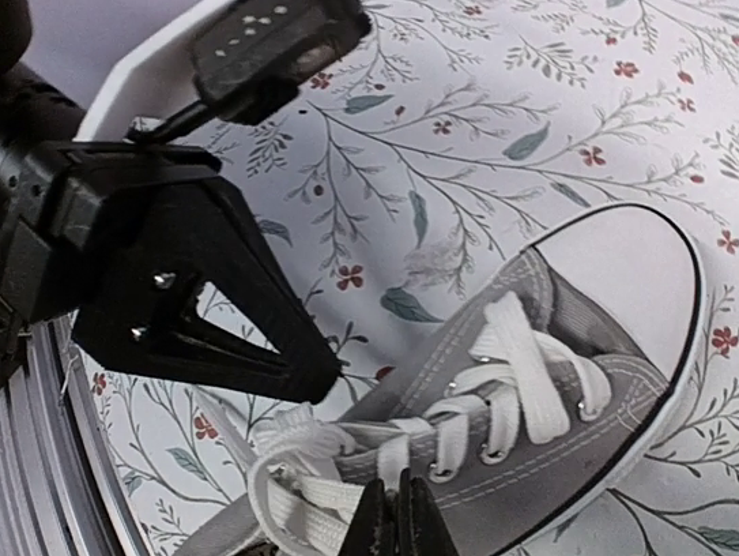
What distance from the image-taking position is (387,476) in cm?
11.7

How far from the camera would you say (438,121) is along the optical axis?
25.8cm

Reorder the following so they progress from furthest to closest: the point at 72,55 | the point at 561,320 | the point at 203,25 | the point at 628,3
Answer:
1. the point at 72,55
2. the point at 628,3
3. the point at 561,320
4. the point at 203,25

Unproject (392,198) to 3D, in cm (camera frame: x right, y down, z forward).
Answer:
(1.2, -4.2, 24.2)

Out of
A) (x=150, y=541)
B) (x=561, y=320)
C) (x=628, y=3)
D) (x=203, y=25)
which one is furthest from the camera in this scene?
(x=628, y=3)

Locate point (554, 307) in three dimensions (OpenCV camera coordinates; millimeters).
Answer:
(61, 10, 145)

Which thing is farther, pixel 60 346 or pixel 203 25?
pixel 60 346

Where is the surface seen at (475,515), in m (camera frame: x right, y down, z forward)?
(0.031, 0.072, 0.126)

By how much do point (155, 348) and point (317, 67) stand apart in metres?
0.104

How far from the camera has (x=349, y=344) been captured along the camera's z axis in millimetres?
212

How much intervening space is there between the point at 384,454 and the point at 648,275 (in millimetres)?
105

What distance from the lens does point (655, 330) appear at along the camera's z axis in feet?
0.438

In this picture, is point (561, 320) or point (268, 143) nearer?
point (561, 320)

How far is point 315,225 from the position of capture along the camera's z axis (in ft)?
0.820

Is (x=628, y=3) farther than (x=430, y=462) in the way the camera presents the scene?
Yes

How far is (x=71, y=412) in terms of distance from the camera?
0.843 feet

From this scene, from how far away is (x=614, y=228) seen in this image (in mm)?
151

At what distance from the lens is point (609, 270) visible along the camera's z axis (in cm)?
14.3

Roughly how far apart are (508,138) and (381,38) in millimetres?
146

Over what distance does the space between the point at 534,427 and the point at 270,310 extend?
0.276 ft

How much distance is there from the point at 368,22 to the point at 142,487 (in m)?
0.237

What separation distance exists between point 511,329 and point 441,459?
0.042 meters

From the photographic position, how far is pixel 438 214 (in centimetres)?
22.8
